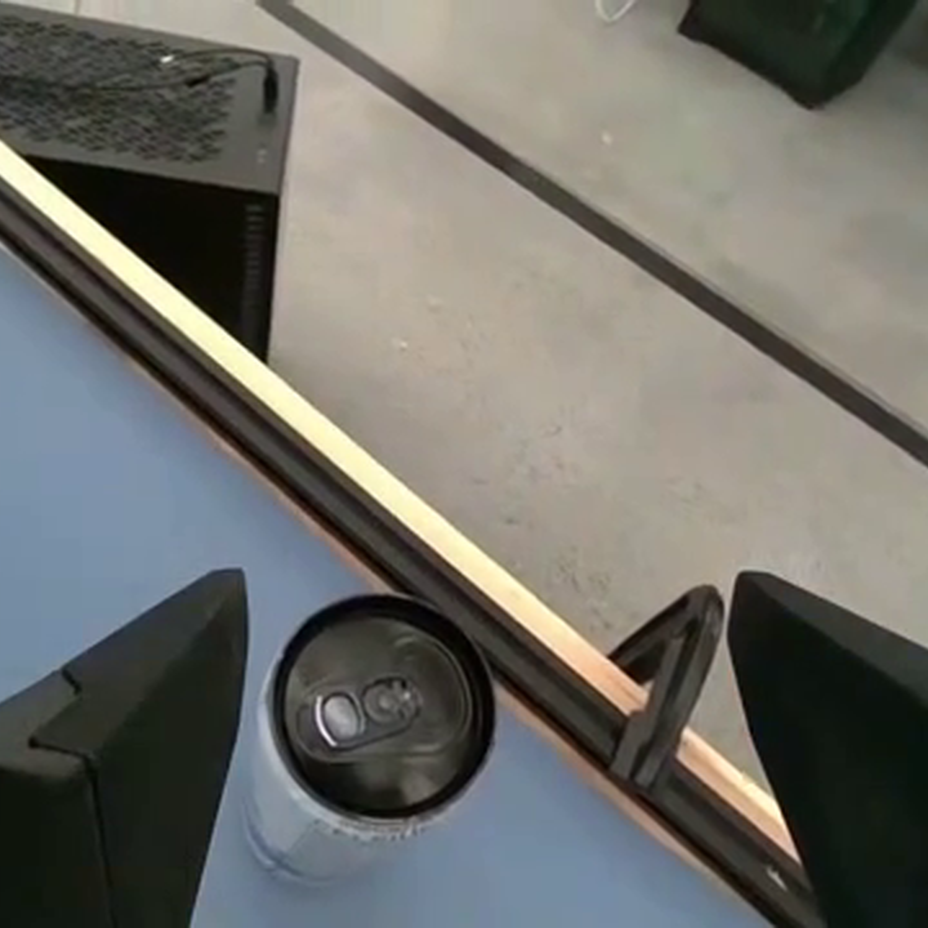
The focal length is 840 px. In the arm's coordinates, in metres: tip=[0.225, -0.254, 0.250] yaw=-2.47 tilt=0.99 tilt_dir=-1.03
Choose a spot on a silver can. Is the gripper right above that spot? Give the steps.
Silver can: pixel (375, 707)
Where the gripper would land: (384, 789)
Error right in the image ≈ -0.003 m
Error up in the image ≈ 0.018 m
Image right, in the arm's axes = (cos(yaw), sin(yaw)) = (cos(-2.47), sin(-2.47)) = (-0.783, -0.622)
Image up, in the arm's axes = (-sin(yaw), cos(yaw)) = (0.622, -0.783)
Move = error right · image right + error up · image up = -0.003 · (-0.783, -0.622) + 0.018 · (0.622, -0.783) = (0.014, -0.012) m
Goal = tip + move = (0.225, -0.254) + (0.014, -0.012) = (0.239, -0.266) m
Length of the move = √(0.014² + (-0.012)²) = 0.018 m
Lined up (within 0.02 m)? 0.018 < 0.02, so yes
